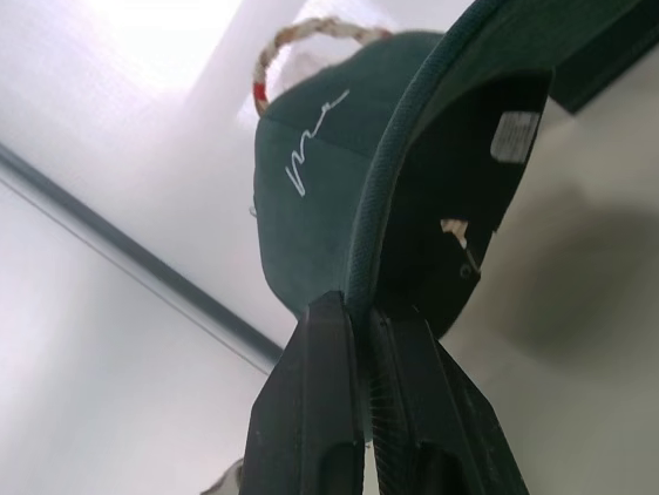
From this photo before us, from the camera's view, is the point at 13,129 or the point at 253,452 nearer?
the point at 253,452

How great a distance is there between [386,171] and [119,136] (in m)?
0.811

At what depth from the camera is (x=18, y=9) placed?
70.0 cm

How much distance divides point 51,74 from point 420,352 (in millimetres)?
879

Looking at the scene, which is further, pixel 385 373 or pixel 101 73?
pixel 101 73

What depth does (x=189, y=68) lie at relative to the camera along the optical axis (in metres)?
0.700

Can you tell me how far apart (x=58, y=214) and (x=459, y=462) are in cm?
96.3

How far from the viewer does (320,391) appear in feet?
0.212

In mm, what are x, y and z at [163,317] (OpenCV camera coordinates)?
(-329, 139, 900)

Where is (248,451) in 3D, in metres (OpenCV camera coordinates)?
(-0.011, 0.027, 0.061)

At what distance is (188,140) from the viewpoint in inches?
30.17

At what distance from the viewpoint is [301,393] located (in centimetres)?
6.5

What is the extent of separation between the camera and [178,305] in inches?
35.54

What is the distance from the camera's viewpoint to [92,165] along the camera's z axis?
82.9 cm

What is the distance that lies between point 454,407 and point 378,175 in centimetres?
4.5

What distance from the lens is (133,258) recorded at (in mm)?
888
